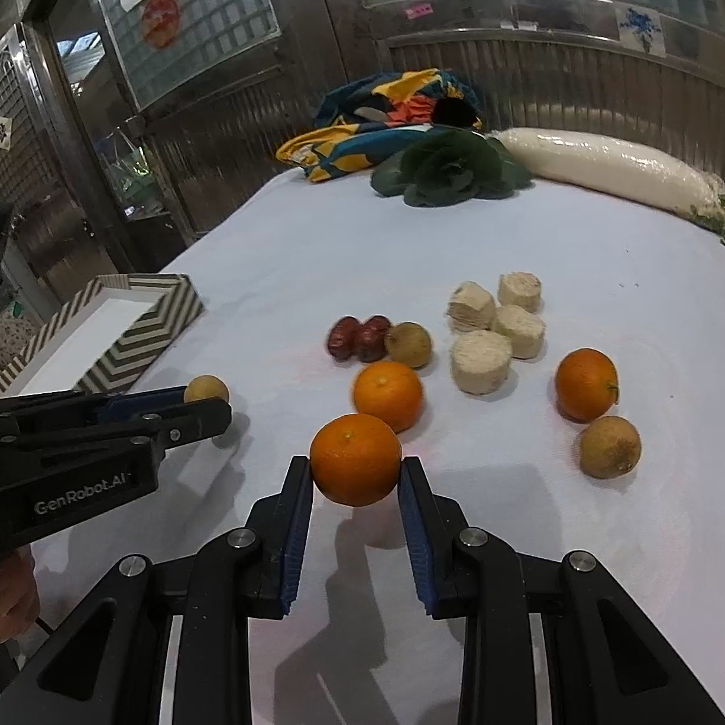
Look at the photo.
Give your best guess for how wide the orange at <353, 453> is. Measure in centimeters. About 3.0 cm, judging by the image.
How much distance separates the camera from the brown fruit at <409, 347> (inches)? 7.3 in.
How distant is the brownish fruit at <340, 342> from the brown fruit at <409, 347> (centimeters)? I get 4.1 cm.
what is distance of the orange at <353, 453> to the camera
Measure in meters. Somewhere near 0.112 m.
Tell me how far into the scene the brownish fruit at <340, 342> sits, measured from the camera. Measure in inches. It's roughly 8.0 in from the lens.
